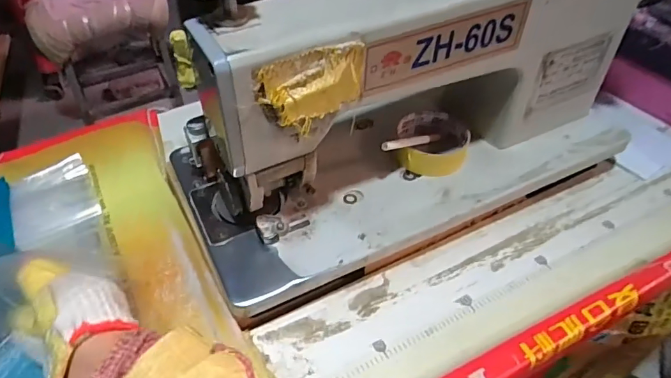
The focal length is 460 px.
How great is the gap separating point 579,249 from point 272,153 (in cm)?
35.4

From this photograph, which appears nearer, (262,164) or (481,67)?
(262,164)

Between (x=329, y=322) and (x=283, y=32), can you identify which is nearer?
(x=283, y=32)

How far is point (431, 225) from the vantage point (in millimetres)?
472

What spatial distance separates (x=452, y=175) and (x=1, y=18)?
2.09m

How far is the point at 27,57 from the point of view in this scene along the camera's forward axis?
1937mm

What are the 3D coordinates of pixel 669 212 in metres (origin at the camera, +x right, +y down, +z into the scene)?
(0.371, 0.026, 0.566)

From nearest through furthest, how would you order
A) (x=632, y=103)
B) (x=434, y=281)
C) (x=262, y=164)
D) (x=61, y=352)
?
(x=61, y=352), (x=262, y=164), (x=434, y=281), (x=632, y=103)

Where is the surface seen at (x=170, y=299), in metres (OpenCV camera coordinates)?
(-0.156, 0.104, 0.422)

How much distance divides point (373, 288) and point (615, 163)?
1.207 ft

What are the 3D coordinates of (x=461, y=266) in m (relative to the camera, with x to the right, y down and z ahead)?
(0.130, 0.082, 0.507)

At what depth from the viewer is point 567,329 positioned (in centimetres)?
45.6

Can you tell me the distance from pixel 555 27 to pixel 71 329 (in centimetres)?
48.5

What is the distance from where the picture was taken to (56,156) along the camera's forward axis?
21.98 inches

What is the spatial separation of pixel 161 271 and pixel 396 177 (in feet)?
0.87

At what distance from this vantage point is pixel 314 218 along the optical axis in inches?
18.63

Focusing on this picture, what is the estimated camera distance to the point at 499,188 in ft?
1.68

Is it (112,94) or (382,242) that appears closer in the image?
(382,242)

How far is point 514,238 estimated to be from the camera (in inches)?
21.03

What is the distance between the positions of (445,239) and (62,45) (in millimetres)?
1377

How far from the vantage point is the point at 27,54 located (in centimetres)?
192.7

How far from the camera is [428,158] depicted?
0.53 metres

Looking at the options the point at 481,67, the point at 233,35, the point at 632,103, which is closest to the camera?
the point at 233,35
